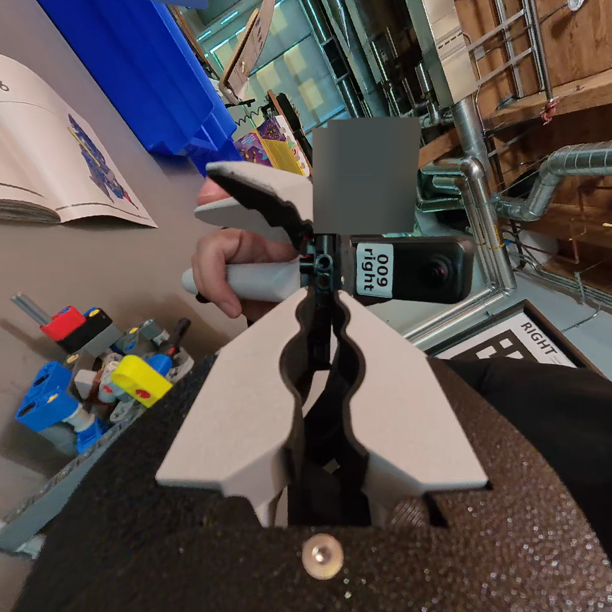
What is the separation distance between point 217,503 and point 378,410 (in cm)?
3.9

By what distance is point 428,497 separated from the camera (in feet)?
0.192

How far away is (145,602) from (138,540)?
1.2cm

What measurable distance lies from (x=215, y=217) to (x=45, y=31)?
359 mm

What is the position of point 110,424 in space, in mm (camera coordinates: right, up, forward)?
(-77, -48, 133)

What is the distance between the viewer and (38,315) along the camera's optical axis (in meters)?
0.147

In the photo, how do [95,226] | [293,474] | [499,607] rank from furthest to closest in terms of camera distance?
[95,226], [293,474], [499,607]

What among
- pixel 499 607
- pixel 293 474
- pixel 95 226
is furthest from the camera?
pixel 95 226

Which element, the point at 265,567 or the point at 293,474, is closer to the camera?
the point at 265,567

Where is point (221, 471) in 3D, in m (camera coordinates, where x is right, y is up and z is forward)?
(-0.016, -0.033, 0.065)

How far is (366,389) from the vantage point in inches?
3.27

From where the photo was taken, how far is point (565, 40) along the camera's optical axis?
9.341 feet

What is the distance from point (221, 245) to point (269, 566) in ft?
0.637

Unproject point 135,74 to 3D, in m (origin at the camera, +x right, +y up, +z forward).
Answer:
(-0.190, 0.257, 0.406)

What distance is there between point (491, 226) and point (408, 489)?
4047 mm

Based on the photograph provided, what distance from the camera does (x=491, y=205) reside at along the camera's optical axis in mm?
3414

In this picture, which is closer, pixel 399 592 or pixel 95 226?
pixel 399 592

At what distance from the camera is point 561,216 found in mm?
3291

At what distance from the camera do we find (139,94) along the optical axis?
1.358 feet

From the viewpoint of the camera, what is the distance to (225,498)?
0.060 m

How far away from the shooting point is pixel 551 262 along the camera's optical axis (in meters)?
3.792

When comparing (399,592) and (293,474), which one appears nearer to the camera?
(399,592)

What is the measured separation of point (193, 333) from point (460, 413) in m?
0.254
